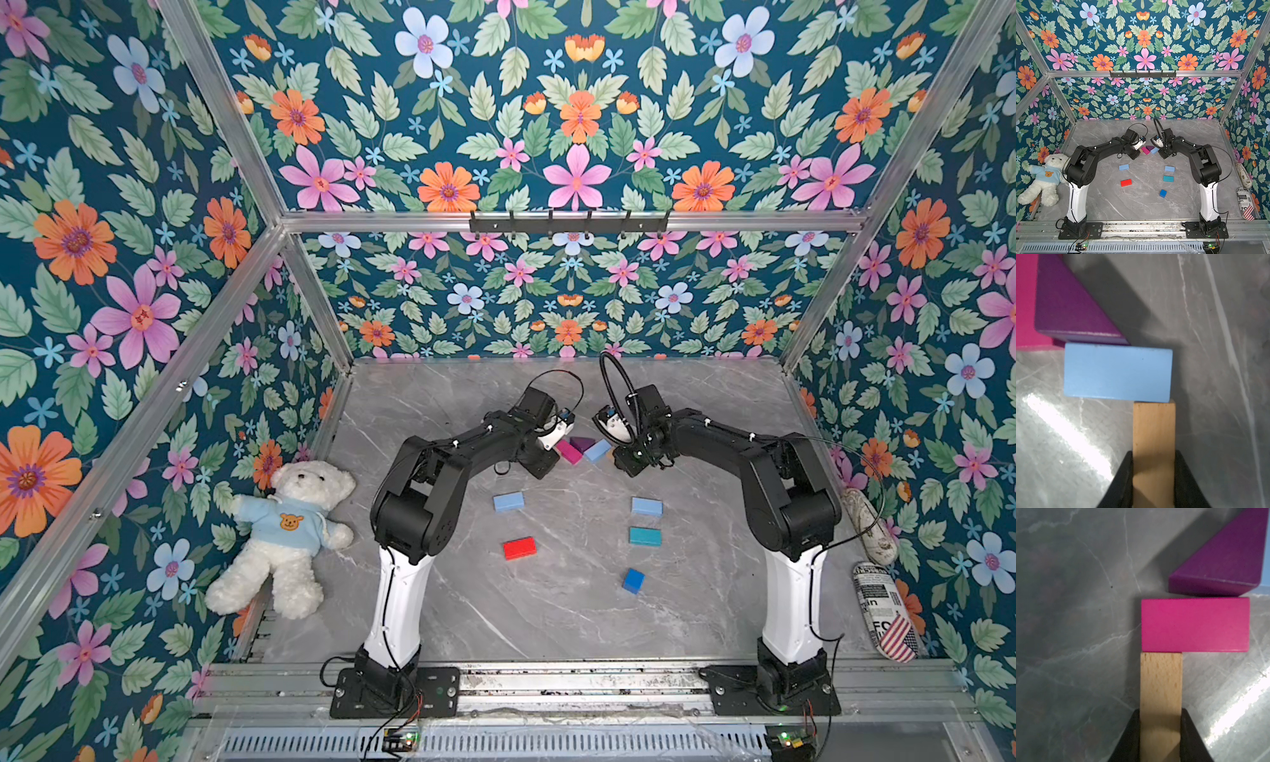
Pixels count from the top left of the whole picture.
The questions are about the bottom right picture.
- how much left or right till im lined up with the wedge located at (1227,558)
[centimetres] Tell me briefly.
- From here, 3.1 cm to the right.
- Checking: how far is the wedge located at (1227,558) from my camera right now (centimetres)? Tell me briefly.
- 6.8 cm.
- I'm the arm. In my wrist camera, how far is the wedge located at (1227,558) above or below where I'm pointing (centimetres)? Tell me briefly.
- Target offset 8.8 cm up.
